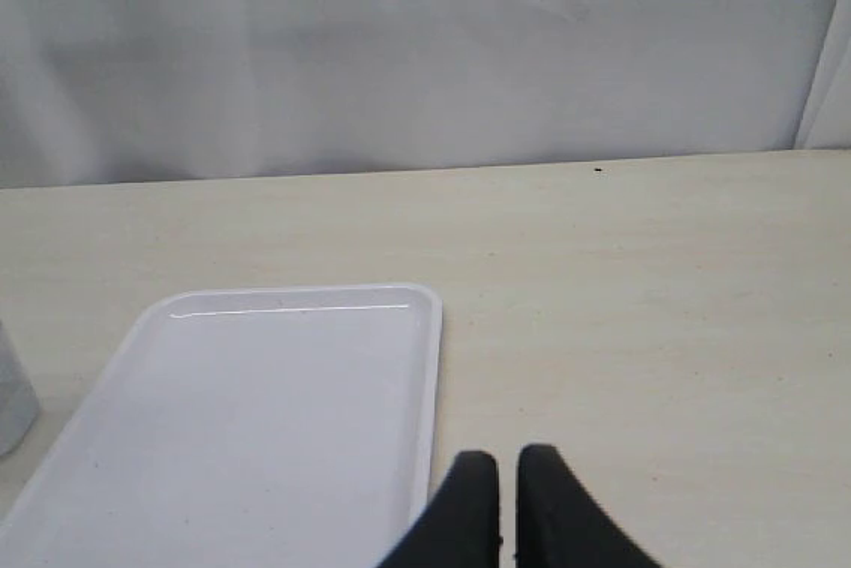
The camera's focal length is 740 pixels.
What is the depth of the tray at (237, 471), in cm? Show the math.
Physical span ≈ 20.1 cm
Edges: (35, 475), (429, 467)
Apparent span = √((429 − 35)² + (475 − 467)²) = 394 px
Depth = focal length × physical span / apparent span = 740 × 20.1 / 394 = 37.8 cm
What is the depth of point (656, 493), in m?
0.355
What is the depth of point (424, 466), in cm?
36.9
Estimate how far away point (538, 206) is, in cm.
62.2
